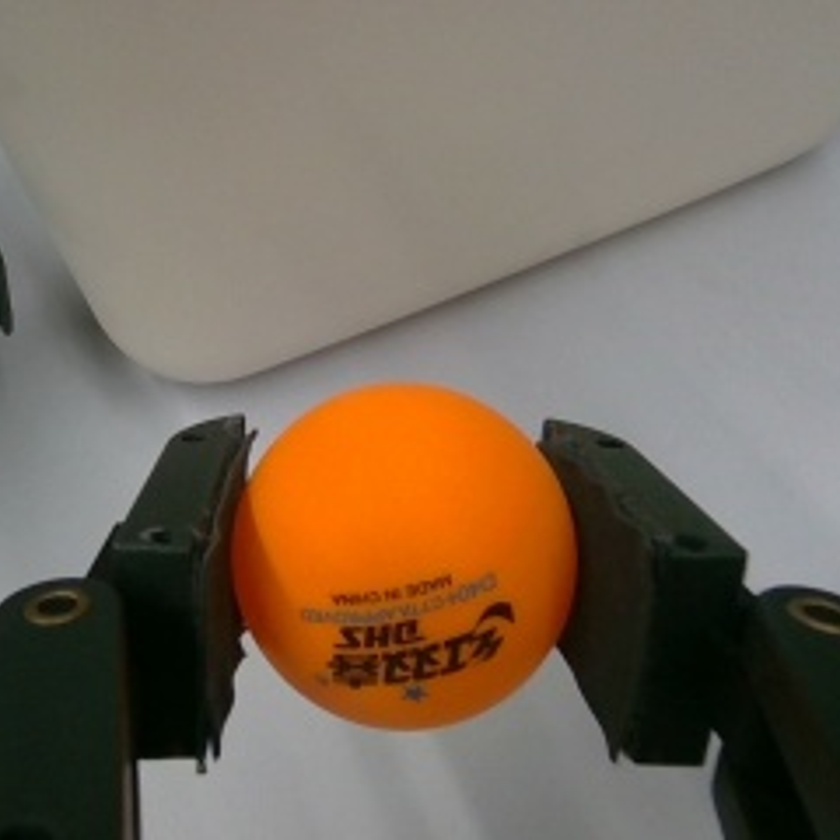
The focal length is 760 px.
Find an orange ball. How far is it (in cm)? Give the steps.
Pixel: (404, 540)
Endpoints: (404, 386), (404, 726)
Apparent size = 726 - 386 = 340 px
Physical size ≈ 3.2 cm
Distance from the camera = focal length · physical size / apparent size = 760 · 3.2 / 340 = 7.2 cm
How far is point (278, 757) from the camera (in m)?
0.164
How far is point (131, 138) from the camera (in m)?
0.144
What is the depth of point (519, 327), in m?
0.223
